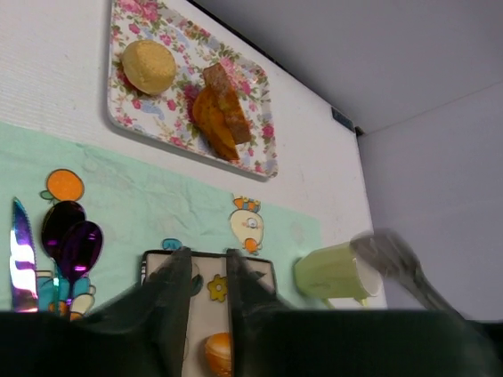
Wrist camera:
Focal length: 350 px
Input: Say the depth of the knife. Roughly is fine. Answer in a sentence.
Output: Measured from the camera, the knife is 294 mm away.
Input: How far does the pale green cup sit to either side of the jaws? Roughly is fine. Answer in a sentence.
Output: The arm's lateral step to align the jaws with the pale green cup is 160 mm right.
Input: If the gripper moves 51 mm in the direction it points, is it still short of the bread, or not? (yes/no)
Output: no
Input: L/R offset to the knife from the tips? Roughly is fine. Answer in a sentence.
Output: The lateral move that lines the hand up with the knife is 163 mm left.
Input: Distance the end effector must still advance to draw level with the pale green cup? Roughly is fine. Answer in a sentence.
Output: Measured along the approach axis, the fingertips are short of the pale green cup by 175 mm.
